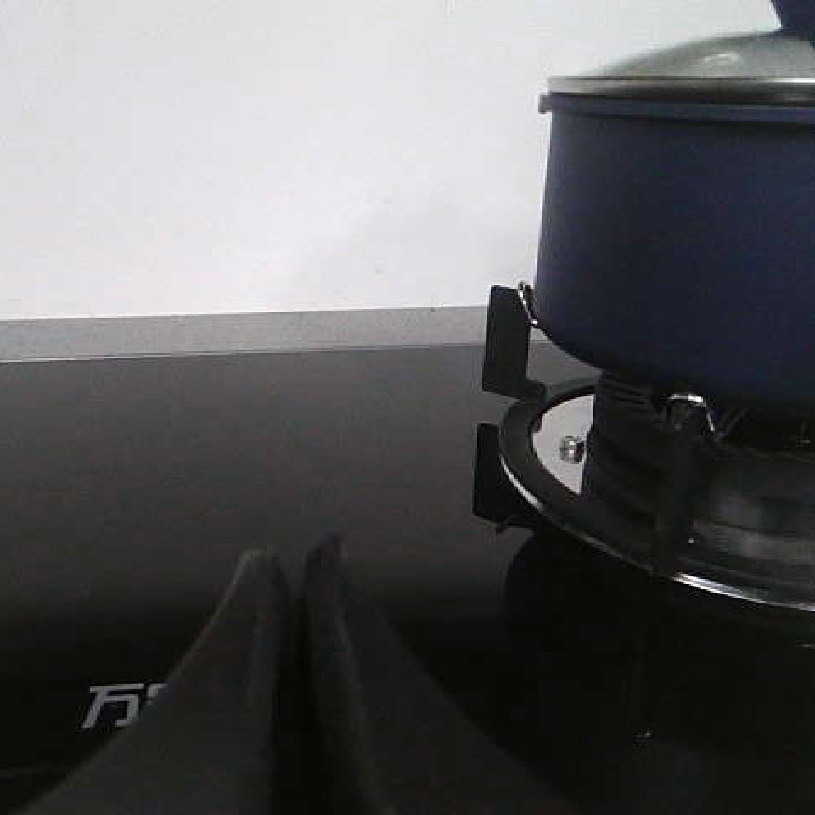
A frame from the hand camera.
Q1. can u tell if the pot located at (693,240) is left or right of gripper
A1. Right

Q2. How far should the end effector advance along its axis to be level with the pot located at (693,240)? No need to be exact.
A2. 13 centimeters

